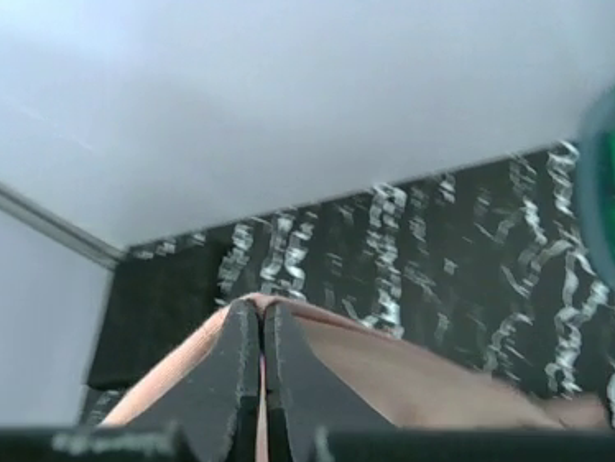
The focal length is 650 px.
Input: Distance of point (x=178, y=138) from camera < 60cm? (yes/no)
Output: No
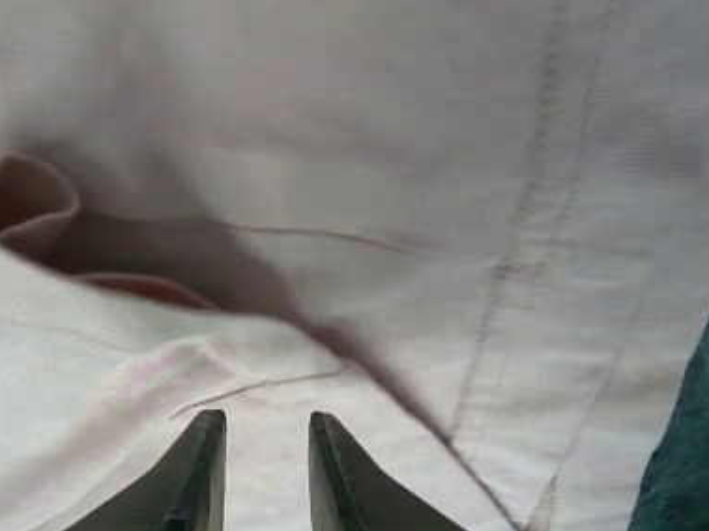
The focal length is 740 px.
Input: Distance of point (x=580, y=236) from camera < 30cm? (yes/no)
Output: Yes
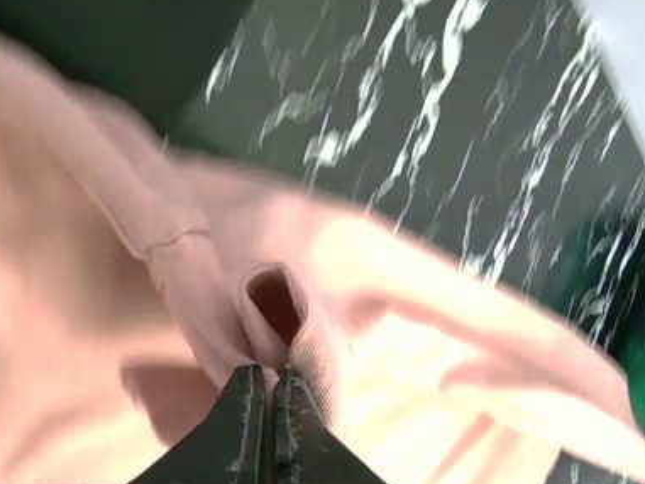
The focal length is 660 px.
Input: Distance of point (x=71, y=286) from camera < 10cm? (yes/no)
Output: No
